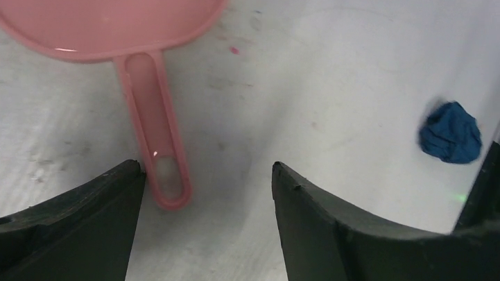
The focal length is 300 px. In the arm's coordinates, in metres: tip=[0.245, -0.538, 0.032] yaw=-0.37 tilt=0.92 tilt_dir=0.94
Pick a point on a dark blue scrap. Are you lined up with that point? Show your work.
Dark blue scrap: pixel (451, 142)
Where the gripper would land if it went straight down: (198, 163)
Gap right in the image ≈ 0.168 m
Gap up in the image ≈ 0.012 m
Image right, in the arm's axes = (cos(yaw), sin(yaw)) = (cos(-0.37), sin(-0.37)) = (0.932, -0.362)
Image up, in the arm's axes = (-sin(yaw), cos(yaw)) = (0.362, 0.932)
Move = gap right × image right + gap up × image up = 0.168 × (0.932, -0.362) + 0.012 × (0.362, 0.932) = (0.161, -0.050) m
Target = tip + move = (0.245, -0.538) + (0.161, -0.050) = (0.406, -0.588) m
Distance to move = √(0.161² + (-0.050)²) = 0.169 m
Lined up (within 0.02 m)? 0.169 ≥ 0.02, so no
